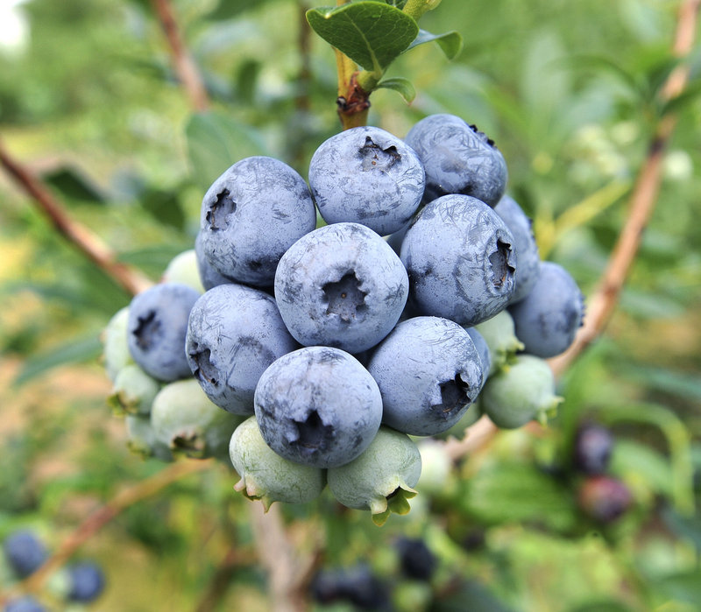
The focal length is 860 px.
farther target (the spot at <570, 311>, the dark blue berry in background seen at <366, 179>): The spot at <570, 311>.
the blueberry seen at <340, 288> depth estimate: 10.5 centimeters.
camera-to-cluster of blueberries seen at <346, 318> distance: 10.4 centimeters.
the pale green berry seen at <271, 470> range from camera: 10.9 centimeters.
